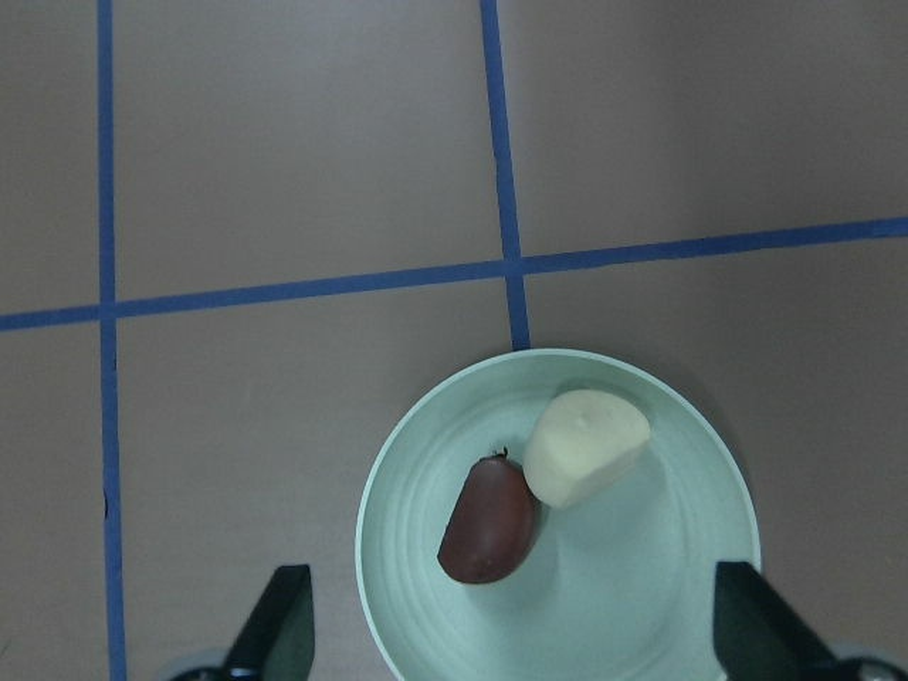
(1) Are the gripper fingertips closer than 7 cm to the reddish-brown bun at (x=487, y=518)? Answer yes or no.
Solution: no
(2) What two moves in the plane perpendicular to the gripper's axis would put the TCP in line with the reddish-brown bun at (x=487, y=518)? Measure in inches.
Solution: 0.1 in to the right / 1.7 in down
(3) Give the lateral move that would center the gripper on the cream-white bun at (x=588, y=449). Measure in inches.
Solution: 1.9 in to the right
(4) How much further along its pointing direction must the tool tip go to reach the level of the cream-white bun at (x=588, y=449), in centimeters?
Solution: 14.3 cm
